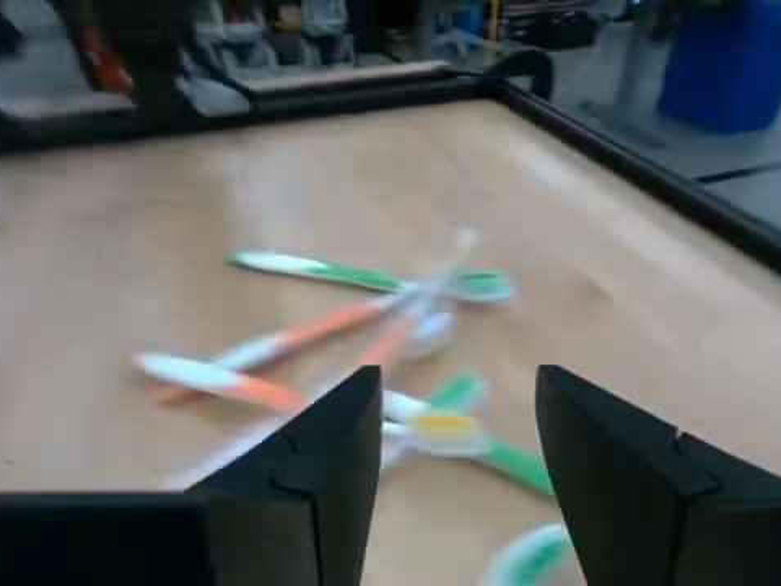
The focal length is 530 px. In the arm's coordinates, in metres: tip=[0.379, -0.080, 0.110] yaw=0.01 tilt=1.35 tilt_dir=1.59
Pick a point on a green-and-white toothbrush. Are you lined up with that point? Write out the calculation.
Green-and-white toothbrush: at (487, 285)
Going straight down, the gripper lands: below the picture
Offset right in the picture ~ 0.033 m
Offset up in the picture ~ 0.175 m
Picture right, in the arm's axes = (cos(yaw), sin(yaw)) = (cos(0.01), sin(0.01)) = (1.000, 0.010)
Picture up, in the arm's axes = (-sin(yaw), cos(yaw)) = (-0.010, 1.000)
Move = offset right * picture right + offset up * picture up = 0.033 * (1.000, 0.010) + 0.175 * (-0.010, 1.000) = (0.031, 0.175) m
New position = tip + move = (0.379, -0.080) + (0.031, 0.175) = (0.410, 0.095) m
Length of the move = sqrt(0.031**2 + 0.175**2) = 0.178 m
Lined up (within 0.02 m)? 0.178 >= 0.02, so no
